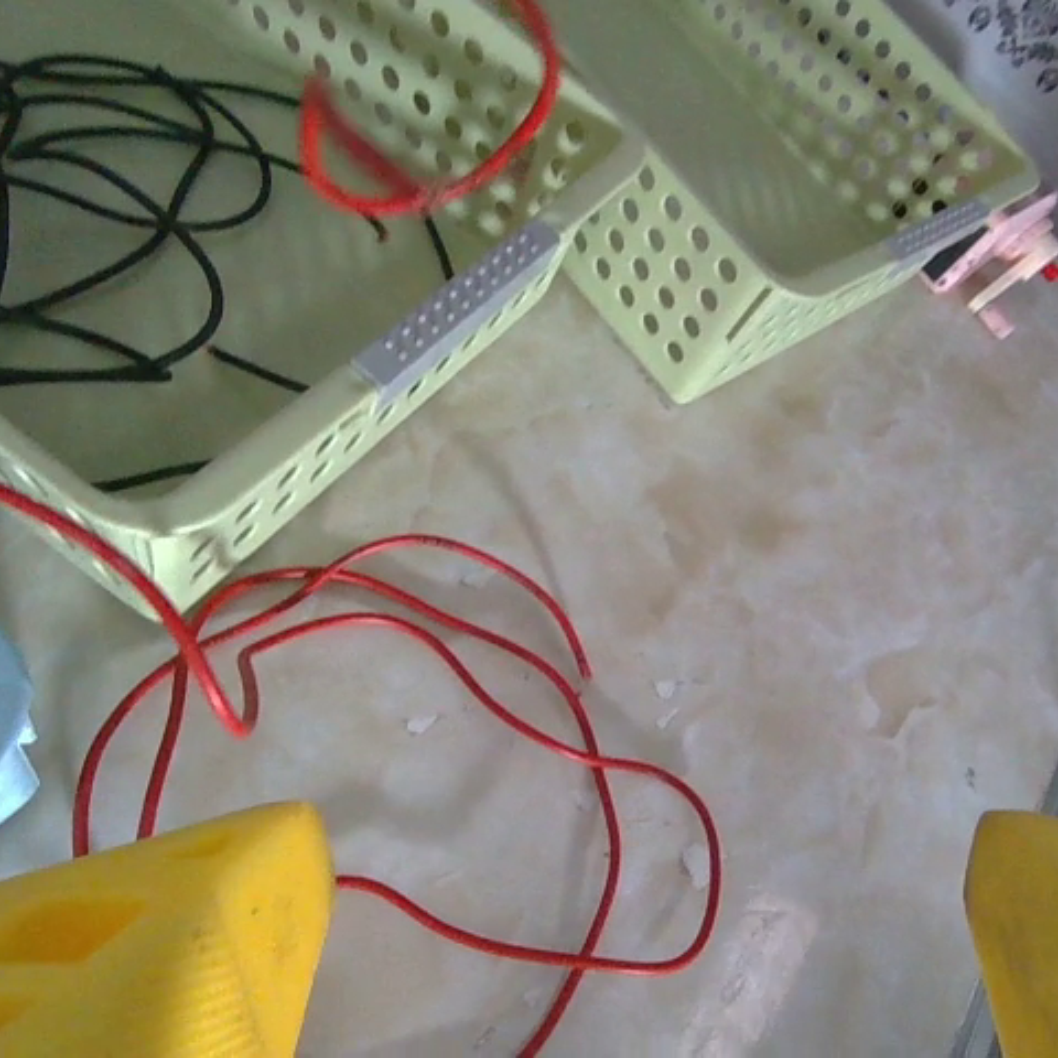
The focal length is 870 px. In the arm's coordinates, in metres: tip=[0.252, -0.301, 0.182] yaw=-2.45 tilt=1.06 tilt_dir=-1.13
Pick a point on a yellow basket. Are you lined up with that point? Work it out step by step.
Yellow basket: at (821, 155)
Going straight down, the gripper lands at: (389, 978)
Error right in the picture ≈ 0.160 m
Error up in the picture ≈ 0.397 m
Picture right, in the arm's axes = (cos(yaw), sin(yaw)) = (cos(-2.45), sin(-2.45)) = (-0.770, -0.638)
Picture up, in the arm's axes = (-sin(yaw), cos(yaw)) = (0.638, -0.770)
Move = error right * picture right + error up * picture up = 0.160 * (-0.770, -0.638) + 0.397 * (0.638, -0.770) = (0.130, -0.408) m
New position = tip + move = (0.252, -0.301) + (0.130, -0.408) = (0.382, -0.709) m
Length of the move = sqrt(0.130^2 + (-0.408)^2) = 0.428 m
Lined up (within 0.02 m)? 0.428 >= 0.02, so no
